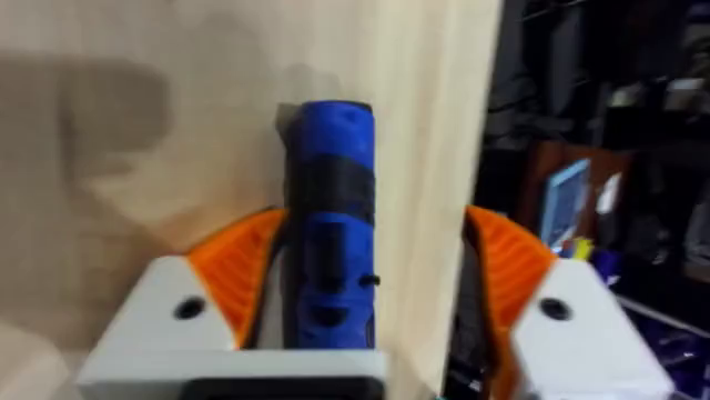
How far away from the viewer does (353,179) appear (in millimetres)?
187

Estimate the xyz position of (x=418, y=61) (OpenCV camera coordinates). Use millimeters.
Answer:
(38, -86, 266)

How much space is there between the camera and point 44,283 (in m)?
0.14

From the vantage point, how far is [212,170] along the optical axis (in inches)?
6.92

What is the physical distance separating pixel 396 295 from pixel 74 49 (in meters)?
0.26

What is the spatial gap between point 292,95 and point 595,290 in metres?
0.15

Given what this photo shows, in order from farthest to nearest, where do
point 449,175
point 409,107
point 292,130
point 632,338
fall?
point 449,175
point 409,107
point 292,130
point 632,338

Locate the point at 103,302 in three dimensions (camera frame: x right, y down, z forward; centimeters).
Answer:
(-9.8, 4.2, 15.6)

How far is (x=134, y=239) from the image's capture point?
0.16m

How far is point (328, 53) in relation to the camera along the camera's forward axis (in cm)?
20.8

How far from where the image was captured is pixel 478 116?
0.35 meters

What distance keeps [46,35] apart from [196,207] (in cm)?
7.8

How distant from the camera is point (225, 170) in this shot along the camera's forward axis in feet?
0.59

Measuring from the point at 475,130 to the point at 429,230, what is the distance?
0.09 m

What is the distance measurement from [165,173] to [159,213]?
0.054ft

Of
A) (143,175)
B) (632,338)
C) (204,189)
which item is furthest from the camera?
(204,189)

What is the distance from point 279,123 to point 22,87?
0.314 feet

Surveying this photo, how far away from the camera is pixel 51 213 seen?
0.446 feet

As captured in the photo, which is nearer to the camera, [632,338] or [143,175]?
[632,338]

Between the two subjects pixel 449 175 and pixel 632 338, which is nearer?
pixel 632 338

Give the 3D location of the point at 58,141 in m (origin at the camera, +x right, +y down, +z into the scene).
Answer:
(-0.097, -0.017, 0.132)

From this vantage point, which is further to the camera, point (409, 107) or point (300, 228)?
point (409, 107)

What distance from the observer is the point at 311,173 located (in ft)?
0.61
